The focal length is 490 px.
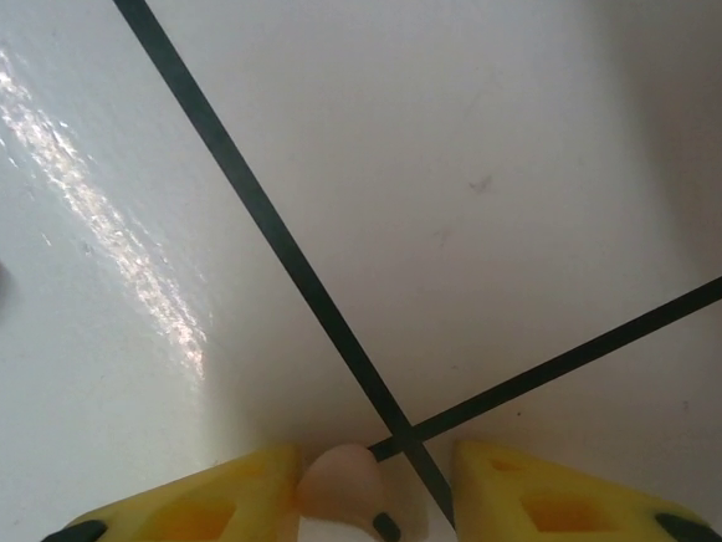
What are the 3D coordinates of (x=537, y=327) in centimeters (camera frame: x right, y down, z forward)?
(3.0, 1.0, 8.4)

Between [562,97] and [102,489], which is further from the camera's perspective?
[102,489]

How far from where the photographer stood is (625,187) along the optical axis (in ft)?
0.253

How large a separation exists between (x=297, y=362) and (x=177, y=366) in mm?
22

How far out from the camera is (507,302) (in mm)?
83

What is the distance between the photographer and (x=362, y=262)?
3.19 inches

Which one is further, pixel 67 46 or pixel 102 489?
pixel 102 489

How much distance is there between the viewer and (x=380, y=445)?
0.091 m

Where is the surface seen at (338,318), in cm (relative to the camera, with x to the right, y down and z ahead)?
(-0.4, 0.8, 8.4)

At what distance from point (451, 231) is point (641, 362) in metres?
0.042

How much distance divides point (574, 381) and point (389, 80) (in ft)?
0.198

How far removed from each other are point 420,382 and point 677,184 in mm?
53

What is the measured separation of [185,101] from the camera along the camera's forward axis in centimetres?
7.4

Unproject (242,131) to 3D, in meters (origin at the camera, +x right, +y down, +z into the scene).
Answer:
(-0.018, -0.021, 0.075)

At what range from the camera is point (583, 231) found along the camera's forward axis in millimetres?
79

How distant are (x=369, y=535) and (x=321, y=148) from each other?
0.245 feet

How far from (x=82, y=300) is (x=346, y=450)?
0.054m

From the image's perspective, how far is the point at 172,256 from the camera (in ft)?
0.267

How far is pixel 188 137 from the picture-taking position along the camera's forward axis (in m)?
0.076

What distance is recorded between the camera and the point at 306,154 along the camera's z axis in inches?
3.00
